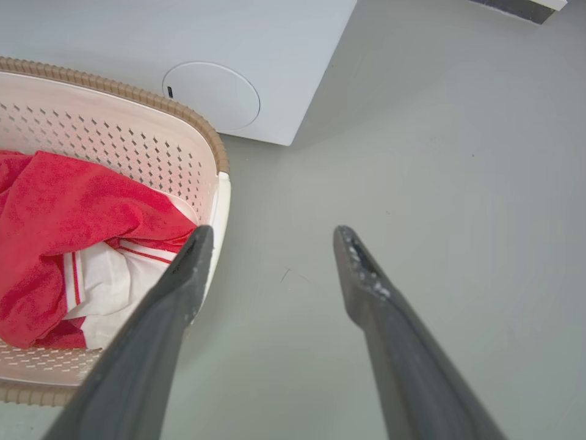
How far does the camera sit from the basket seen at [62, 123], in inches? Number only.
11.7
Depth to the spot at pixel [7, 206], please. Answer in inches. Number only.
10.8
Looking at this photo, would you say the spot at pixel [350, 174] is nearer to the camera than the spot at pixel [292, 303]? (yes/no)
No
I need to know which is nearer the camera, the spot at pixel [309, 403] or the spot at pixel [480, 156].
spot at pixel [309, 403]
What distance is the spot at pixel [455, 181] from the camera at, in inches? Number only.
20.8
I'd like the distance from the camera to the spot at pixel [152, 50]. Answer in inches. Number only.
11.5
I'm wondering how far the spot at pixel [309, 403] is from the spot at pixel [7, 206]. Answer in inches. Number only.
15.0
